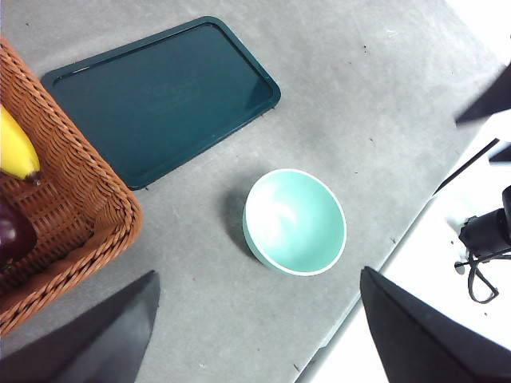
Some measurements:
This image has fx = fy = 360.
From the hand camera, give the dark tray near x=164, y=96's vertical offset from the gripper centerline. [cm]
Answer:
Should be 2.5 cm up.
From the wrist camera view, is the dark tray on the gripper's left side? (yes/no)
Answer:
yes
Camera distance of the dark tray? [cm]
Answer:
44.8 cm or so.
